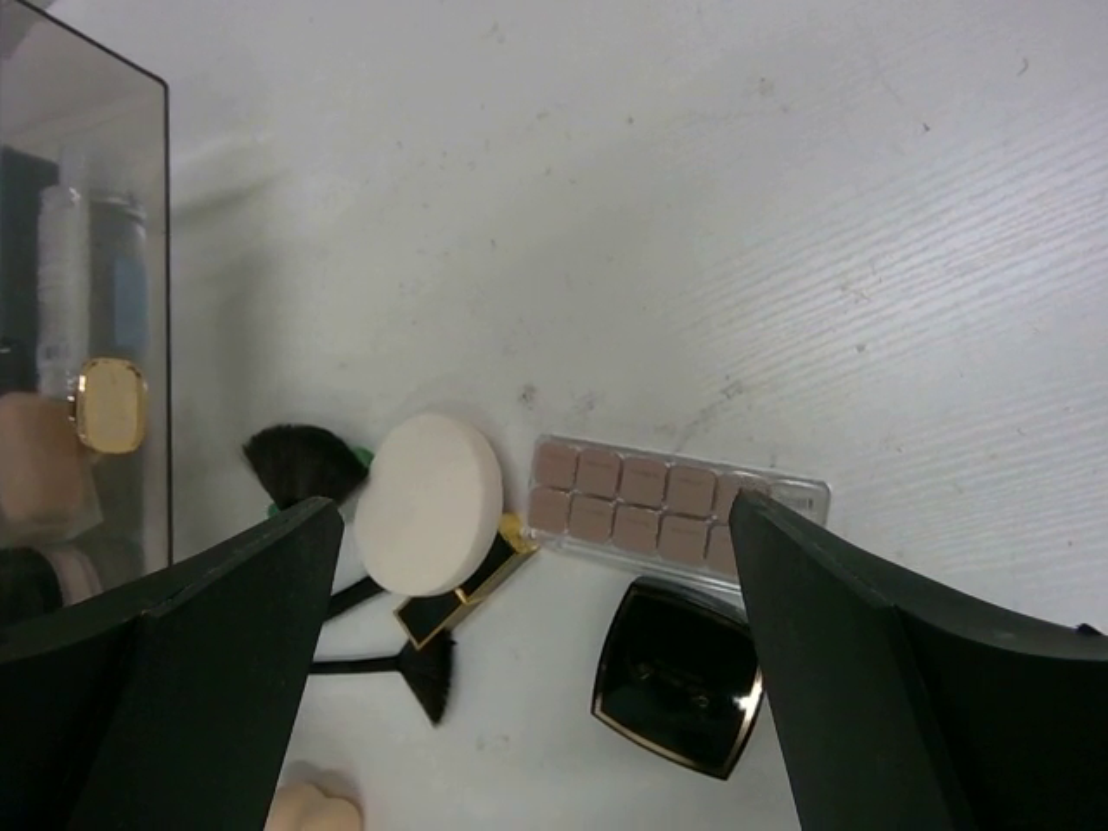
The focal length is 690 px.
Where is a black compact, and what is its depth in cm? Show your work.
Pixel: (679, 676)
Edges: (605, 643), (759, 706)
Span in the image = sqrt((759 - 605)^2 + (706 - 643)^2) = 166 px
Real span ≈ 6.5 cm
Distance from the camera = focal length * real span / span in the image = 690 * 6.5 / 166 = 27.0 cm
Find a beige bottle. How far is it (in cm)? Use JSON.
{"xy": [302, 805], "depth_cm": 34.9}
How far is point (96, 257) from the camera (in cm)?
29.6
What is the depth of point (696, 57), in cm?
30.5
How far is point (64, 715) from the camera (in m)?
0.067
